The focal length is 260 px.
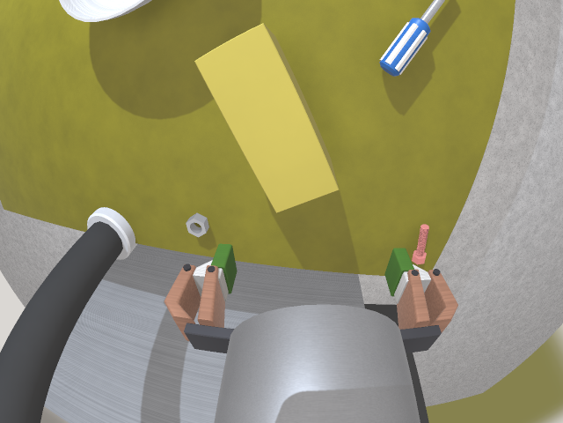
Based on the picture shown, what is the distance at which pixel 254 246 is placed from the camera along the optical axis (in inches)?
13.59

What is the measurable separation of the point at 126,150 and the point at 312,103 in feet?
0.78

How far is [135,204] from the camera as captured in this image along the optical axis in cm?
32.7

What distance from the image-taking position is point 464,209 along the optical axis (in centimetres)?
121.4

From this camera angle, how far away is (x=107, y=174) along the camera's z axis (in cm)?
30.6

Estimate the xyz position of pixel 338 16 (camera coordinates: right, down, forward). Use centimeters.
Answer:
(5.2, -18.8, 19.5)

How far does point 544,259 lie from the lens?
4.459ft

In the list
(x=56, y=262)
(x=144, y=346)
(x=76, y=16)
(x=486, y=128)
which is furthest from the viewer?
(x=56, y=262)

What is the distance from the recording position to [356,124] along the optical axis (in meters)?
0.25

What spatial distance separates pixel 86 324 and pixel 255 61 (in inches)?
28.23

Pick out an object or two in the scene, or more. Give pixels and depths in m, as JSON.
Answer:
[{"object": "block", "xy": [269, 117], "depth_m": 0.180}, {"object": "bolt", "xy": [420, 246], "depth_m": 0.308}, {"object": "screwdriver", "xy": [408, 41], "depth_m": 0.181}, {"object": "nut", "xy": [195, 228], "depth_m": 0.332}]

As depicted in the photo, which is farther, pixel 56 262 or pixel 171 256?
pixel 56 262

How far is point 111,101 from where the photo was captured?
0.25m

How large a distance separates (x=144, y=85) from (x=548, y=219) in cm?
232.6

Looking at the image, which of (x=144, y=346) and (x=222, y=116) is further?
(x=144, y=346)

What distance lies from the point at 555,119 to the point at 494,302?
1.61 meters

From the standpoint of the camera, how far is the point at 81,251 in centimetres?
26.8

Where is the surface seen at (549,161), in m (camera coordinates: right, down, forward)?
(1.675, -0.317, 0.968)
